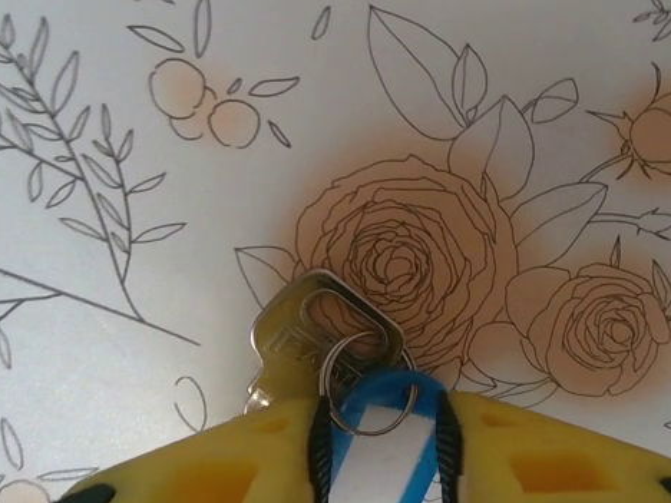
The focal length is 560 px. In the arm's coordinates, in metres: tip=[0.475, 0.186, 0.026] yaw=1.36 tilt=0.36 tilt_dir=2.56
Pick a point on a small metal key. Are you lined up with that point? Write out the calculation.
Small metal key: pixel (291, 343)
Going straight down, the gripper lands at: (377, 398)
Offset right in the image ≈ -0.015 m
Offset up in the image ≈ 0.011 m
Image right, in the arm's axes = (cos(yaw), sin(yaw)) = (cos(1.36), sin(1.36)) = (0.209, 0.978)
Image up, in the arm's axes = (-sin(yaw), cos(yaw)) = (-0.978, 0.209)
Move = offset right * image right + offset up * image up = -0.015 * (0.209, 0.978) + 0.011 * (-0.978, 0.209) = (-0.014, -0.012) m
Target = tip + move = (0.475, 0.186) + (-0.014, -0.012) = (0.461, 0.174) m
Length of the move = sqrt((-0.014)^2 + (-0.012)^2) = 0.018 m
Lined up (within 0.02 m)? 0.018 < 0.02, so yes
